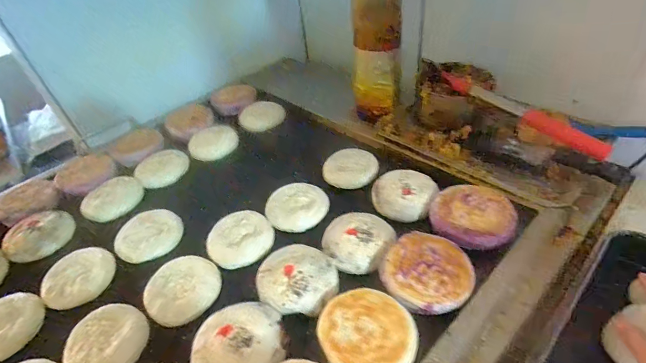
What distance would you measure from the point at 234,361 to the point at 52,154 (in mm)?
1280

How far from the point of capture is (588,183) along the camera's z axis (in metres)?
0.539

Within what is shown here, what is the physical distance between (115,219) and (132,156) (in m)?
0.149

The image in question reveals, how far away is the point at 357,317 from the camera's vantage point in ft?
1.375

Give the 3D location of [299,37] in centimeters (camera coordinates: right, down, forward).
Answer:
(-7.2, -44.0, 113.4)

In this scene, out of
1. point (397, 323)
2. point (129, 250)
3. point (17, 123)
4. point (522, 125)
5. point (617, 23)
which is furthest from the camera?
point (17, 123)

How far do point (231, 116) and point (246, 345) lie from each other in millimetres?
571

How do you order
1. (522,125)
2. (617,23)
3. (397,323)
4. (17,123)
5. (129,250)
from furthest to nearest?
(17,123), (617,23), (522,125), (129,250), (397,323)

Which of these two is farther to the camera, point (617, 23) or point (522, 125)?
point (617, 23)

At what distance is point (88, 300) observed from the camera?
533 mm

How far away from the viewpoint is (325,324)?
41.6 centimetres

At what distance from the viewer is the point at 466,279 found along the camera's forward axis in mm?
442

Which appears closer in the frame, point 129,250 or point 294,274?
point 294,274

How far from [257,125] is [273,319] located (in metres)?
0.510

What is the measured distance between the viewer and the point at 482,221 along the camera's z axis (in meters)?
0.500

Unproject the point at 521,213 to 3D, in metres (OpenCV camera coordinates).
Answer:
(0.276, 0.045, 0.517)

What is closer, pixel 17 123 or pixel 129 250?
pixel 129 250

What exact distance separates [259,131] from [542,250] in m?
0.605

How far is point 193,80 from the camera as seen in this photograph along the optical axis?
1.006 meters

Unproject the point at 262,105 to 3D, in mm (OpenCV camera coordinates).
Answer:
(-139, -173, 846)

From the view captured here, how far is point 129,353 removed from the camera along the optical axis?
0.451 meters

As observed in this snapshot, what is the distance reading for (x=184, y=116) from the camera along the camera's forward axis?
83.4 cm

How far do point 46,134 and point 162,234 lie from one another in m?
1.155
